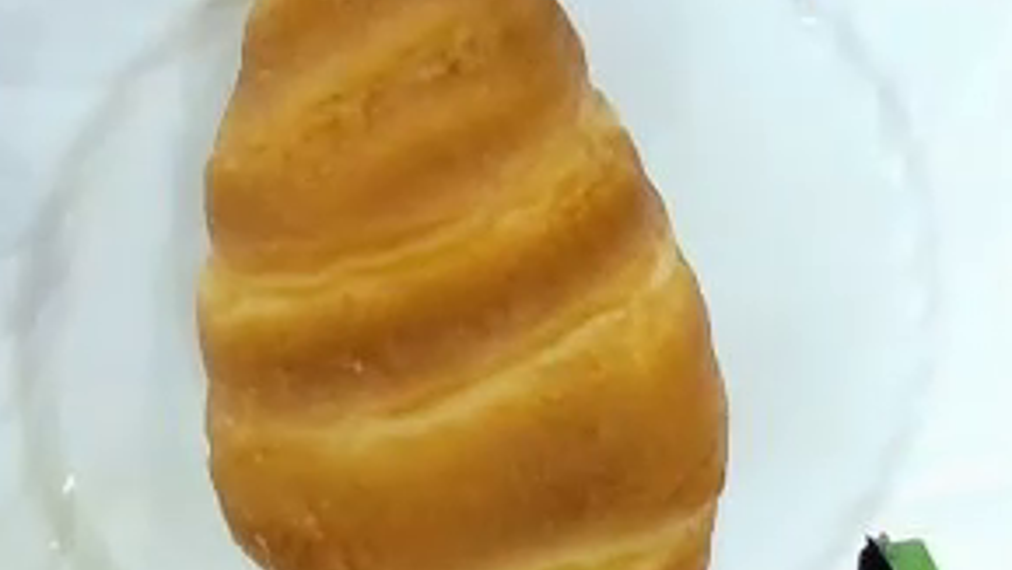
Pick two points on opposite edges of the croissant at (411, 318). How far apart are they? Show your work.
Physical span ≈ 6.5 cm
Endpoints: (197, 318), (705, 318)
Apparent span = 705 - 197 = 508 px
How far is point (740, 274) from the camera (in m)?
0.19
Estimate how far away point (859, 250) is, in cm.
19.0
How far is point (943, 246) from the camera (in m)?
0.19
